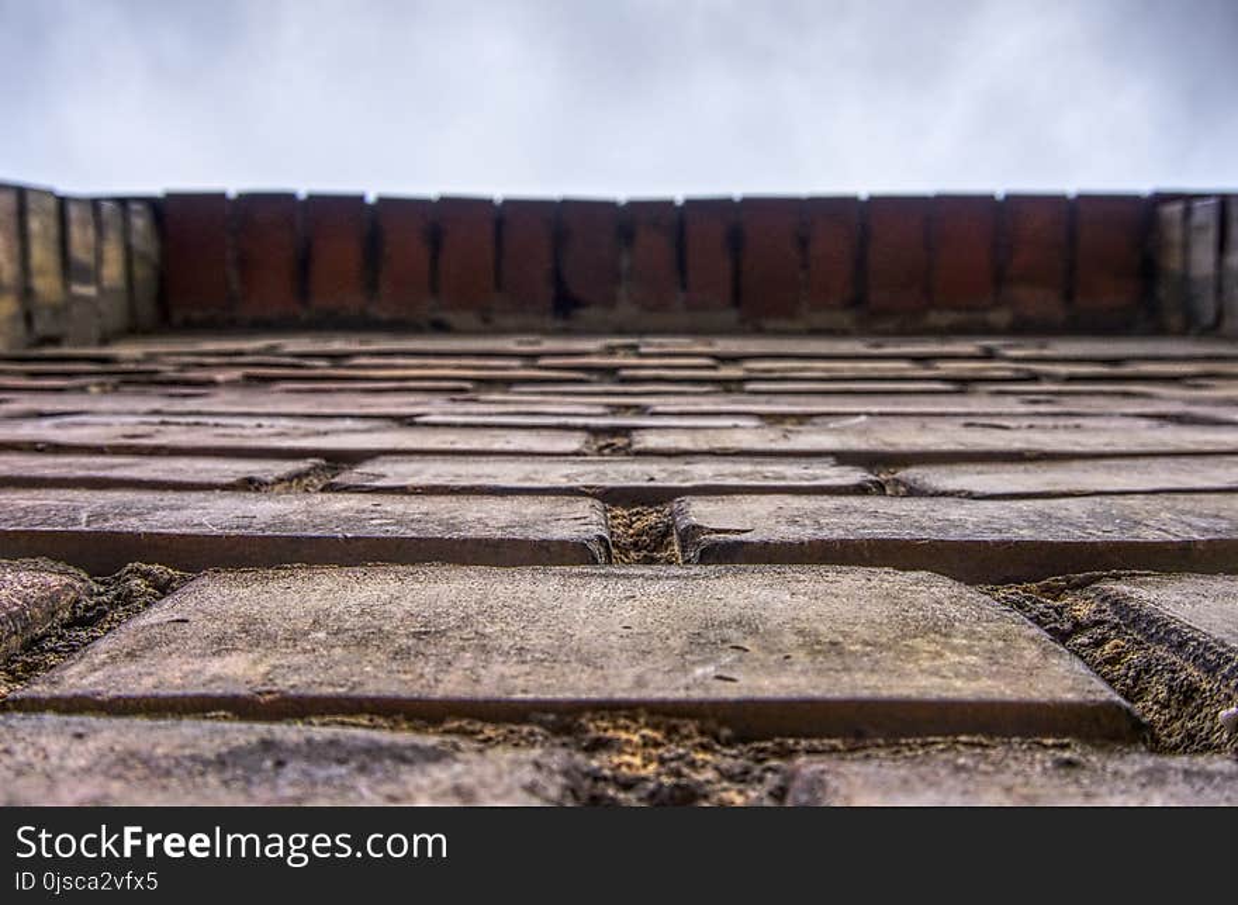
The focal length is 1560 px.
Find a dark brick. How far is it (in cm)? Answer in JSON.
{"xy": [45, 265], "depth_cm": 176.2}
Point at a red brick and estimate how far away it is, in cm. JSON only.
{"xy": [196, 258], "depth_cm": 197.8}
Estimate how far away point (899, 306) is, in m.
1.975
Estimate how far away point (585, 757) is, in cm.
77.6
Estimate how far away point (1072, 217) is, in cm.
197.1
